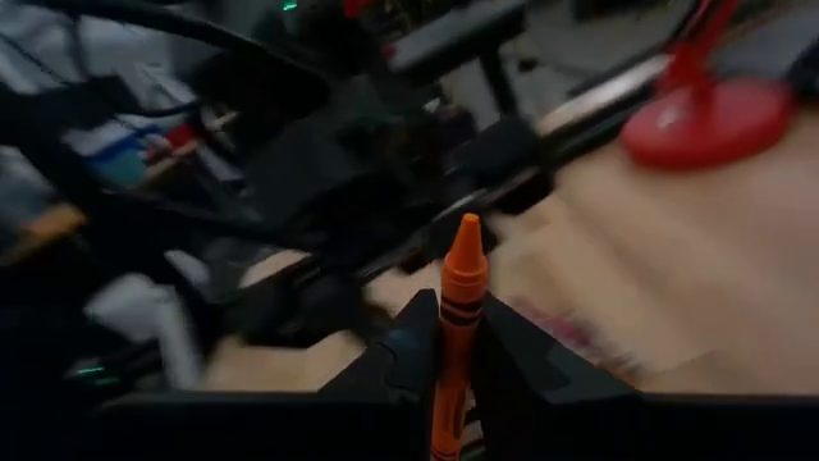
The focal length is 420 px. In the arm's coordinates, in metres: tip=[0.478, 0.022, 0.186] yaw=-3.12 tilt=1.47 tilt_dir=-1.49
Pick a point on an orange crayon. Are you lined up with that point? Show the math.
Orange crayon: at (457, 319)
Going straight down, the gripper lands: below the picture
Offset right in the picture ≈ 0.005 m
Offset up in the picture ≈ -0.020 m, after correcting for the viewing angle (in raw pixels, the point is above the landing spot)
Picture right, in the arm's axes = (cos(yaw), sin(yaw)) = (cos(-3.12), sin(-3.12)) = (-1.000, -0.022)
Picture up, in the arm's axes = (-sin(yaw), cos(yaw)) = (0.022, -1.000)
Move = offset right × picture right + offset up × picture up = 0.005 × (-1.000, -0.022) + (-0.020) × (0.022, -1.000) = (-0.005, 0.020) m
New position = tip + move = (0.478, 0.022) + (-0.005, 0.020) = (0.473, 0.042) m
Distance to move = √((-0.005)² + 0.020²) = 0.021 m
Lined up (within 0.02 m)? 0.021 ≥ 0.02, so no
